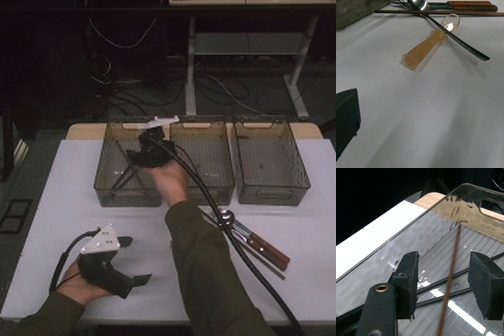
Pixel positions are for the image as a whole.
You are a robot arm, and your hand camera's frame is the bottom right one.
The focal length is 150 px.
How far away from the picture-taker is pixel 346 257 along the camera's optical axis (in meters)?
0.284

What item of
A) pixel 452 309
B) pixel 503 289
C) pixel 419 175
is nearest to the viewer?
pixel 503 289

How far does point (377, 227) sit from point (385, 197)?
2.194ft

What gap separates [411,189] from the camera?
1.148 meters

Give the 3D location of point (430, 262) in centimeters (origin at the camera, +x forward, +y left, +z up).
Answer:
(24.3, -1.8, -1.7)

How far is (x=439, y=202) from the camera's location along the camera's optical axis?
0.221 m

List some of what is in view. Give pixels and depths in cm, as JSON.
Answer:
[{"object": "brown chopstick", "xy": [453, 266], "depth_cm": 23.3}]

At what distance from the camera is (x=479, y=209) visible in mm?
257

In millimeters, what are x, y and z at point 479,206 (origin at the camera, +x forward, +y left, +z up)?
(251, -101, 78)

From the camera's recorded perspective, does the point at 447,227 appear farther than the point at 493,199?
Yes

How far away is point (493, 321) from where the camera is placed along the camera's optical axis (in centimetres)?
17.4

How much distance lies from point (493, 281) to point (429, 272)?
6.49 inches

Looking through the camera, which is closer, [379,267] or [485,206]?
[379,267]

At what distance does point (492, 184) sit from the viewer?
1133 mm

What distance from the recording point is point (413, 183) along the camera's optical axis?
3.750 ft

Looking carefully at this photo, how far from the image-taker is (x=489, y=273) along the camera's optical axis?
0.073m

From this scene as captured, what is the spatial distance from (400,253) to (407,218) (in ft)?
0.456

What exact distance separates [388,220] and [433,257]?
0.481 ft
